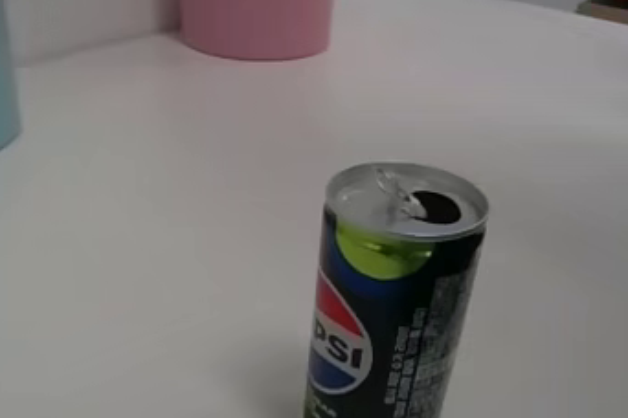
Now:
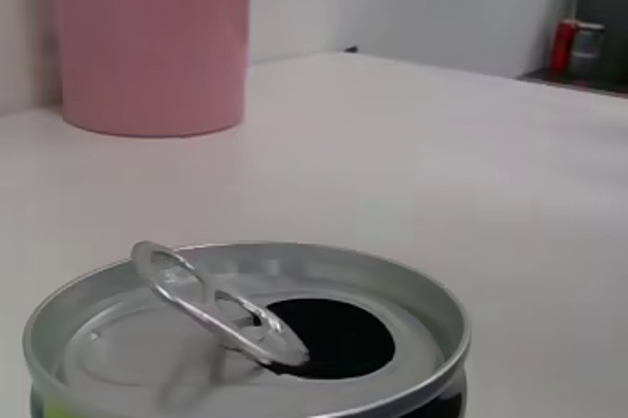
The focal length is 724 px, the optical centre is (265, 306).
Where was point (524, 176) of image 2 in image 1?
[557, 99]
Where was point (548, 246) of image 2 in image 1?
[564, 153]
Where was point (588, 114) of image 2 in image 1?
[627, 45]
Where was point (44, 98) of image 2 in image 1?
[165, 24]
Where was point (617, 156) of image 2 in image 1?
out of view
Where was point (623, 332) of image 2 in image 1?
[604, 212]
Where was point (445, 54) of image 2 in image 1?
out of view
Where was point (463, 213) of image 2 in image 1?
[502, 127]
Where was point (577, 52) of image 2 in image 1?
out of view
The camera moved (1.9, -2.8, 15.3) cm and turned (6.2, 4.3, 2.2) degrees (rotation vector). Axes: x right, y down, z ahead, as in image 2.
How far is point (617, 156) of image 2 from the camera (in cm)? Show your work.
Same point in image 1: out of view, so can't triangulate
Depth by eye ≈ 56.1 cm
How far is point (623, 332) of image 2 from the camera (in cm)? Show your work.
Same point in image 1: (604, 212)
Lens distortion: small
With the camera's turn undone = (604, 212) rotated by (-6.2, -4.3, -2.2) degrees = (535, 281)
Parallax in x = 535 − 623 = -88 px
Pixels from centre = 535 − 265 = 270 px
Depth = (focal length × move right − pixels from centre × move ahead) ÷ parallax = (724 × 1.9 − 270 × 15.3) ÷ (-88) = (1375.6 − 4131) ÷ (-88) = -2755.4 ÷ (-88) = 31.3 cm
